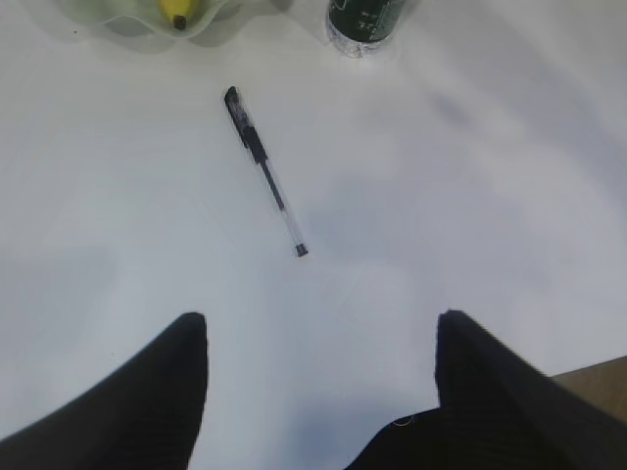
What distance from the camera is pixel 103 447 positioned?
6.7 cm

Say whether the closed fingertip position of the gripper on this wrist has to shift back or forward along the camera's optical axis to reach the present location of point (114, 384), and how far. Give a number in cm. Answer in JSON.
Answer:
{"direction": "back", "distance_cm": 3.6}

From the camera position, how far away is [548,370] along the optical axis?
383mm

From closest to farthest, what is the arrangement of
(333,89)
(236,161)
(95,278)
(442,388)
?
(442,388) → (95,278) → (236,161) → (333,89)

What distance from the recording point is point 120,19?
39.3cm

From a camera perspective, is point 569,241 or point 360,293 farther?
point 569,241

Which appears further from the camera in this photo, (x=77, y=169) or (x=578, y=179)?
(x=578, y=179)

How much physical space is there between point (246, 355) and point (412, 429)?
13.3 centimetres

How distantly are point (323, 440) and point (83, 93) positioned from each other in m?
0.32

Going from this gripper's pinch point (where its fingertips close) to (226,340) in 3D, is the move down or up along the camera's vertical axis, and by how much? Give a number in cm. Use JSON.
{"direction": "down", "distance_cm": 5.7}

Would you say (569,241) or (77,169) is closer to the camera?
(77,169)

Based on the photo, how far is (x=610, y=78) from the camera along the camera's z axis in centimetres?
46.4

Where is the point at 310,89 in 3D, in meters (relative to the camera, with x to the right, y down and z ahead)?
(-0.003, -0.111, 0.413)

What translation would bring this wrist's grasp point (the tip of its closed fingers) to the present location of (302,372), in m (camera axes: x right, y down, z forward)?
(-0.011, 0.081, 0.234)

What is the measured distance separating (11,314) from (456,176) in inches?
13.94

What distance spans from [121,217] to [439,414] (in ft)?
0.91

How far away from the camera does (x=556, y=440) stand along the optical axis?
2.65 inches

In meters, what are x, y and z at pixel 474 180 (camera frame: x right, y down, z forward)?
(0.138, -0.033, 0.415)

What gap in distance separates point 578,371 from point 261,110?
0.33 meters

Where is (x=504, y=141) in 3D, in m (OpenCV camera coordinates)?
(0.168, -0.069, 0.429)

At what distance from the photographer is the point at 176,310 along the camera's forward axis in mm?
351

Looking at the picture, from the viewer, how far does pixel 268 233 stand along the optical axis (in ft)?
1.23

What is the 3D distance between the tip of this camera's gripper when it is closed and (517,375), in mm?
48

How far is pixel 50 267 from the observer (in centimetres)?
34.6

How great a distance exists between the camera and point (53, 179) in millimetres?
361

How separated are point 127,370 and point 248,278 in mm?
276

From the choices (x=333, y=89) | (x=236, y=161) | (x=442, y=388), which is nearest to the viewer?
(x=442, y=388)
